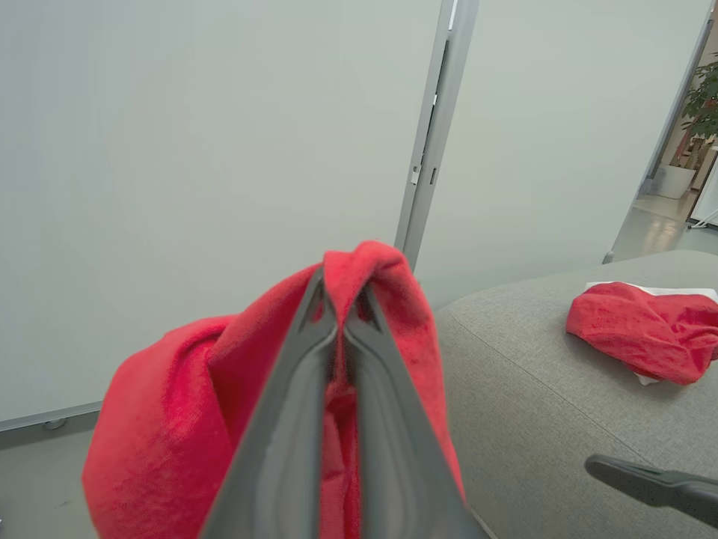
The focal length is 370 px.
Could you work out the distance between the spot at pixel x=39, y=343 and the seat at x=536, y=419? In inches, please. 27.1
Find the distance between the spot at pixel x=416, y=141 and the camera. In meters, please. 0.723
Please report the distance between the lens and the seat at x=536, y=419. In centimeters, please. 44.0
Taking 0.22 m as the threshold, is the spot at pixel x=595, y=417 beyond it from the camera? Yes
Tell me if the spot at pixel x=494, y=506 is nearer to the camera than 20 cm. No
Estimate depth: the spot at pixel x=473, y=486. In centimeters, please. 50.5
